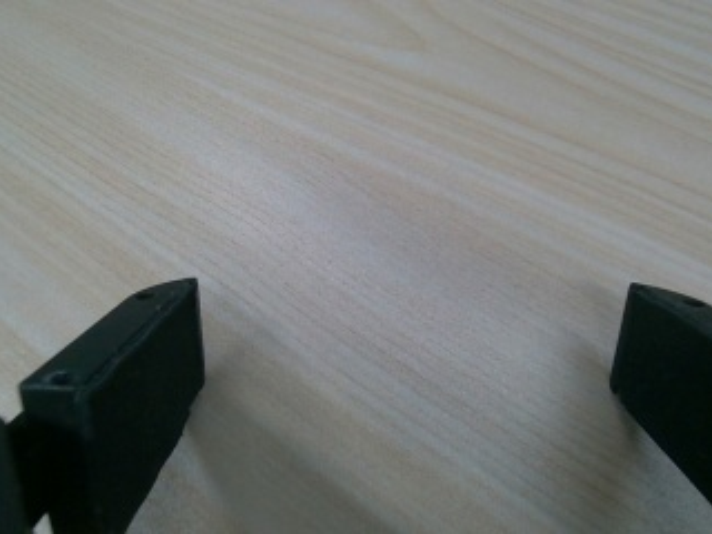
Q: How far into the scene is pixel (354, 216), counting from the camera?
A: approx. 12.1 centimetres
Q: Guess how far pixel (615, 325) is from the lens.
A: approx. 10.8 centimetres
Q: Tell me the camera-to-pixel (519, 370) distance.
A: approx. 10.3 centimetres
